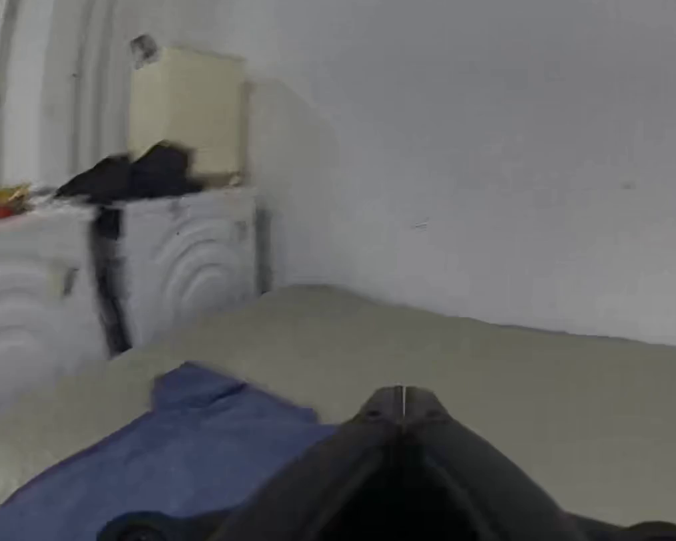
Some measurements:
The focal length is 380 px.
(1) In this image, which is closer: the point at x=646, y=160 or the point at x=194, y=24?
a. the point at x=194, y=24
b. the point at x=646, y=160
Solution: b
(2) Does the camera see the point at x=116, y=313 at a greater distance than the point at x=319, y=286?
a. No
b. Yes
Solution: a
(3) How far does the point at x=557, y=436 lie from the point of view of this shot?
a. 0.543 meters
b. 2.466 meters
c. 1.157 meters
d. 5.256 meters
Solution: a
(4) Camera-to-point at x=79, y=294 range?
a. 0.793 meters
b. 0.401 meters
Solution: a
